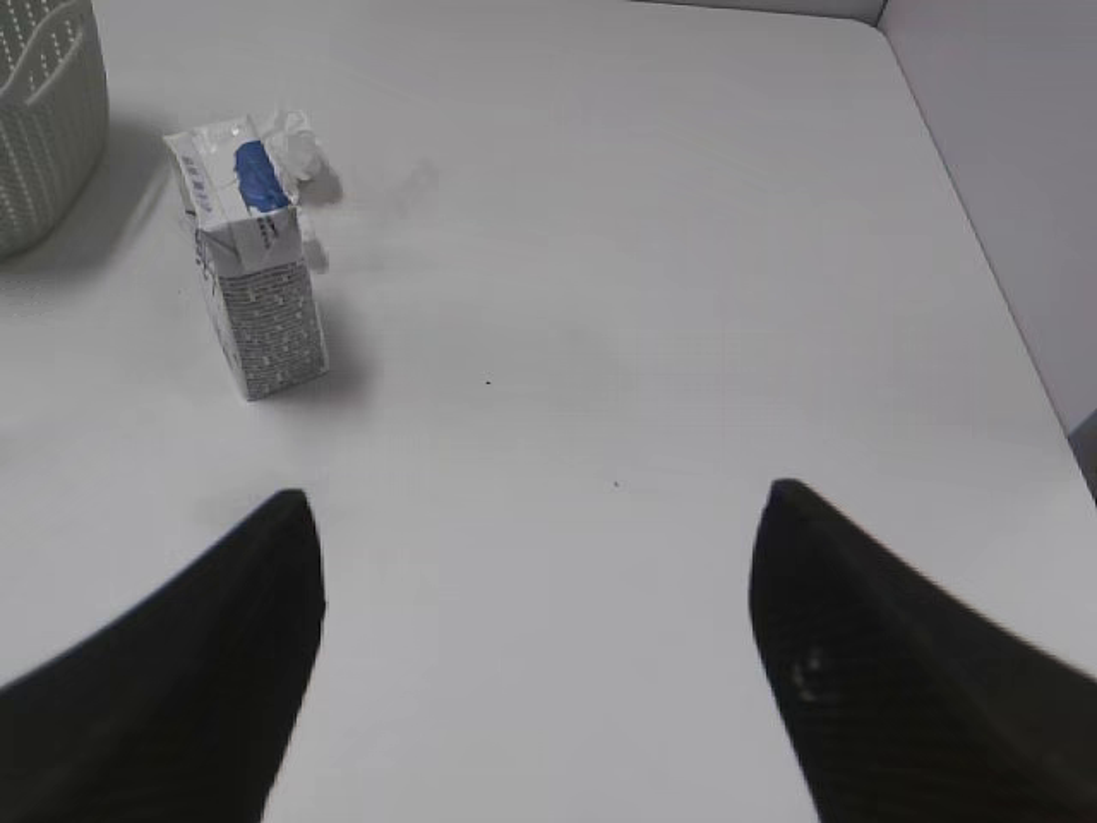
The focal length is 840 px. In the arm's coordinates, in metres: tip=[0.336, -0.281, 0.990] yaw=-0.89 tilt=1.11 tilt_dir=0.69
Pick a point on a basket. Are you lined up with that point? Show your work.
Basket: pixel (52, 55)
Spot straight below the gripper: below the picture
Error right in the picture ≈ -0.225 m
Error up in the picture ≈ 0.312 m
Picture right, in the arm's axes = (cos(yaw), sin(yaw)) = (cos(-0.89), sin(-0.89)) = (0.629, -0.777)
Picture up, in the arm's axes = (-sin(yaw), cos(yaw)) = (0.777, 0.629)
Move = error right · picture right + error up · picture up = -0.225 · (0.629, -0.777) + 0.312 · (0.777, 0.629) = (0.101, 0.371) m
Target = tip + move = (0.336, -0.281) + (0.101, 0.371) = (0.437, 0.090) m
Length of the move = √(0.101² + 0.371²) = 0.385 m
Lined up (within 0.02 m)? 0.385 ≥ 0.02, so no
